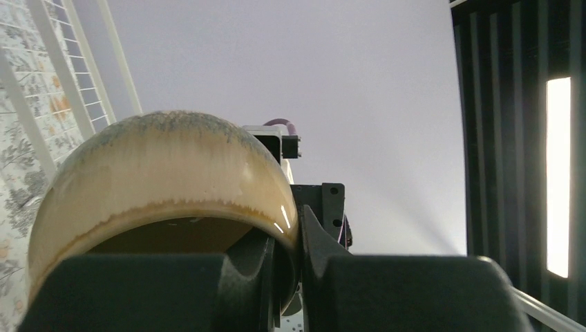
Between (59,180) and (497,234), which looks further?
(497,234)

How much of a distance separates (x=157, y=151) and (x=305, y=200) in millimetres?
186

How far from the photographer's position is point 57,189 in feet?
0.299

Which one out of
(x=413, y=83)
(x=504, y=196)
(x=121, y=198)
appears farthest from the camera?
(x=504, y=196)

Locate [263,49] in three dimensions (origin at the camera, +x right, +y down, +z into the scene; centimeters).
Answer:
(-7.7, -29.7, 73.7)

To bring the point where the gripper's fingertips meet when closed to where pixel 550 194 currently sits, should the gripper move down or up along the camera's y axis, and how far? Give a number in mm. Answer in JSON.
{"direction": "down", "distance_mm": 140}

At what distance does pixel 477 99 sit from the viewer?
2180 mm

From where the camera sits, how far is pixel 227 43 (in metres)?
0.716

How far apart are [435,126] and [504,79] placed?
1.529 m

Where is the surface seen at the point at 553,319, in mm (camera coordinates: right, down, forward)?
(647, 377, 738)

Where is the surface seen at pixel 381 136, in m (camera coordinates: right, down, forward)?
(0.247, -0.092, 0.839)

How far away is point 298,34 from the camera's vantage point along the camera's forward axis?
747 millimetres

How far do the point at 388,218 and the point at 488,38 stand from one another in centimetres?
187.5

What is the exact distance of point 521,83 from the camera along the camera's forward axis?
6.036 feet

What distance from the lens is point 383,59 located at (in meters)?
0.798

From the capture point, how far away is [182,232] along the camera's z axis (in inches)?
5.70

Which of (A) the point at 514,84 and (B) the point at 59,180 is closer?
(B) the point at 59,180

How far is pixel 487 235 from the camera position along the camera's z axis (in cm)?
239.0

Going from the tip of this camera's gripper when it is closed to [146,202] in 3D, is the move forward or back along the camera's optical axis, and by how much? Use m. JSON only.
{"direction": "back", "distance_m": 0.066}

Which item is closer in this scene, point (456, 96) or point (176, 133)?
point (176, 133)

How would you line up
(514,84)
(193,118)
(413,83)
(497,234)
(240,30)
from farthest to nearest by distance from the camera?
1. (497,234)
2. (514,84)
3. (413,83)
4. (240,30)
5. (193,118)

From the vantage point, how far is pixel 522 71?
1824 mm

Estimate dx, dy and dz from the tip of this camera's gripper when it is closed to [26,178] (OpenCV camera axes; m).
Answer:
(-0.343, -0.006, 0.230)

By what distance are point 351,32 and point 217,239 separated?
0.757 m

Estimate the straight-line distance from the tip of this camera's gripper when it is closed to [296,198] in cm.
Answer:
12.4

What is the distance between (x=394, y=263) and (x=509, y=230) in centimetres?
271.0

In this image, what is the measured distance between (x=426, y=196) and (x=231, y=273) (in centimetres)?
96.4
